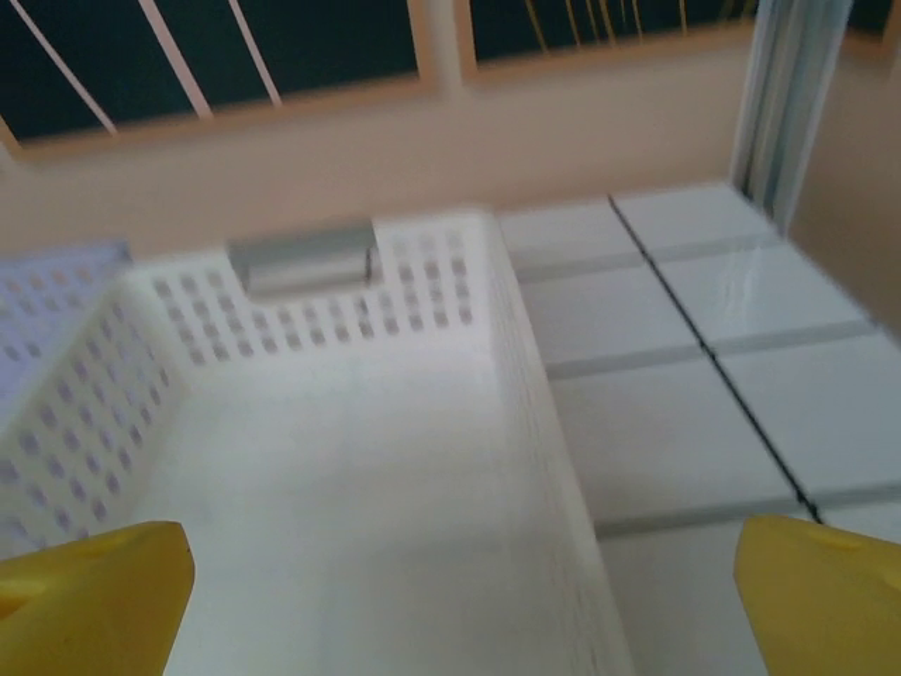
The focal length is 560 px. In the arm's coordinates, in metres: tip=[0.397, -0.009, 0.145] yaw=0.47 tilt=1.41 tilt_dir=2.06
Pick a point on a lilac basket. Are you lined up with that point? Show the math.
Lilac basket: pixel (42, 282)
Where the gripper would land, going straight down: below the image
Gap right in the image ≈ -0.263 m
Gap up in the image ≈ 0.244 m
Image right, in the arm's axes = (cos(yaw), sin(yaw)) = (cos(0.47), sin(0.47)) = (0.892, 0.453)
Image up, in the arm's axes = (-sin(yaw), cos(yaw)) = (-0.453, 0.892)
Move = gap right × image right + gap up × image up = -0.263 × (0.892, 0.453) + 0.244 × (-0.453, 0.892) = (-0.345, 0.099) m
Goal = tip + move = (0.397, -0.009) + (-0.345, 0.099) = (0.052, 0.090) m
Distance to move = √((-0.345)² + 0.099²) = 0.359 m
Lined up (within 0.02 m)? 0.359 ≥ 0.02, so no
